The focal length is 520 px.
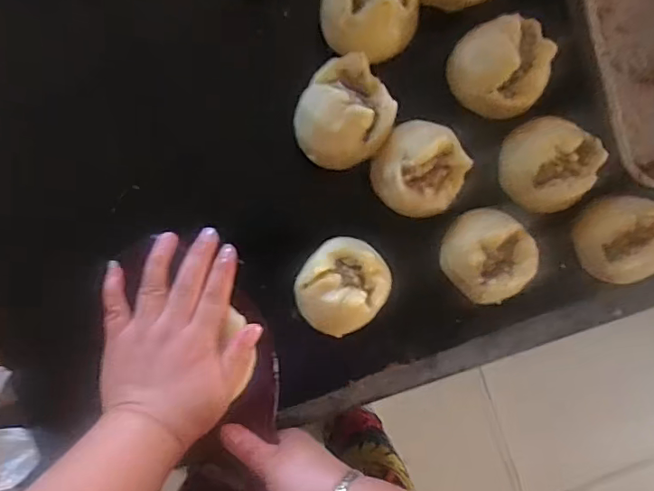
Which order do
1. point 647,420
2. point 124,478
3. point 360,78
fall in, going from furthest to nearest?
point 647,420, point 360,78, point 124,478

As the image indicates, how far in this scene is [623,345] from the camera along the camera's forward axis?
1683mm

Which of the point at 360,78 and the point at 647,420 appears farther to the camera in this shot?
the point at 647,420

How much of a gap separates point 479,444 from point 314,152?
1079mm

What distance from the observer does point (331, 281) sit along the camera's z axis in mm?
414

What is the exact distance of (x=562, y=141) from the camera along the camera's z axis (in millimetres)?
430

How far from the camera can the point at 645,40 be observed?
499mm

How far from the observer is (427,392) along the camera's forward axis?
1.283 m

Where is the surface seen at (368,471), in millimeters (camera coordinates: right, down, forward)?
(59, 330, 745)

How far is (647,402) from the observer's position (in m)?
1.649

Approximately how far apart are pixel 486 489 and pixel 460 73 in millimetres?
1137

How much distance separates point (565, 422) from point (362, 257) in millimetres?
1769

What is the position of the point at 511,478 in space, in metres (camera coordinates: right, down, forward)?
(0.444, 0.567, 1.264)

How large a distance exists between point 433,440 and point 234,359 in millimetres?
1027

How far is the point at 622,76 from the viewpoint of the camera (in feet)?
1.623

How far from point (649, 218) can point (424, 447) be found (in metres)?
0.996

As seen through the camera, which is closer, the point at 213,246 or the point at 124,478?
the point at 124,478

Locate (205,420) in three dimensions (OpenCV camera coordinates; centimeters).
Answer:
(-9.3, 13.4, 38.7)

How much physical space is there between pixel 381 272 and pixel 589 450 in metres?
1.799

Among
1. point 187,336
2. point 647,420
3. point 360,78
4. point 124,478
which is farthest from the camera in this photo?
point 647,420

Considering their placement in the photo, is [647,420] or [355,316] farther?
[647,420]

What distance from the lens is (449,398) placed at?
1273 millimetres

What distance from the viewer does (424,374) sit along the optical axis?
49.6 centimetres
